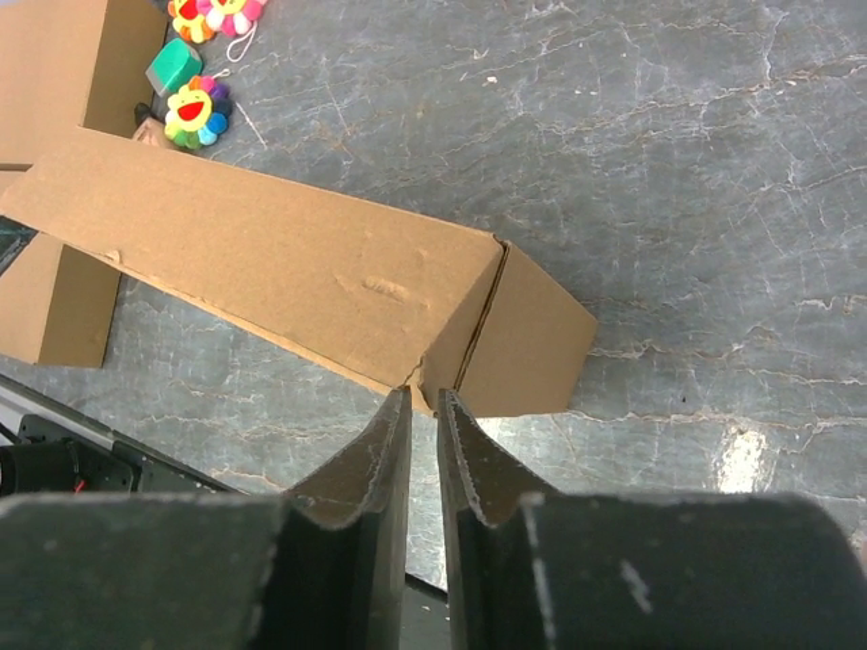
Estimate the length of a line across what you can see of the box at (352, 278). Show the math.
True span ≈ 30.3 cm
Endpoints: (52, 152), (577, 372)
Apparent span = √((577 − 52)² + (372 − 152)²) = 569 px
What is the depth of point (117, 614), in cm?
2.9
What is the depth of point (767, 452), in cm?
27.9
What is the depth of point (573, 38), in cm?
35.2
